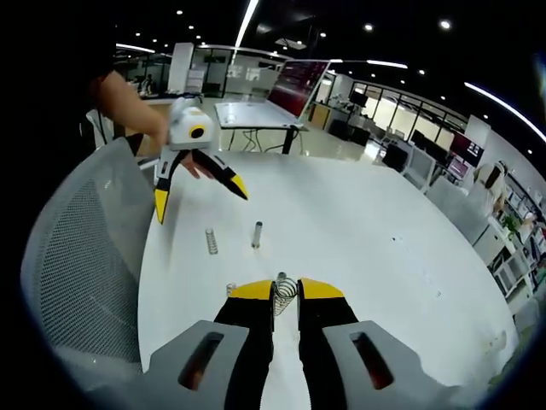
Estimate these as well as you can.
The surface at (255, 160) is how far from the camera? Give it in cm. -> 62.0 centimeters from the camera.
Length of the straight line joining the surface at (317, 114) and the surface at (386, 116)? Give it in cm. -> Approximately 235.5 centimeters.
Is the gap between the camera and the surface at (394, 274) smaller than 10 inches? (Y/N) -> N.
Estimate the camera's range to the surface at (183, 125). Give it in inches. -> Looks like 9.0 inches.
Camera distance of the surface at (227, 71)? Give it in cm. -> The depth is 418.5 centimeters.
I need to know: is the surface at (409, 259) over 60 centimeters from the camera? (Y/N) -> N.
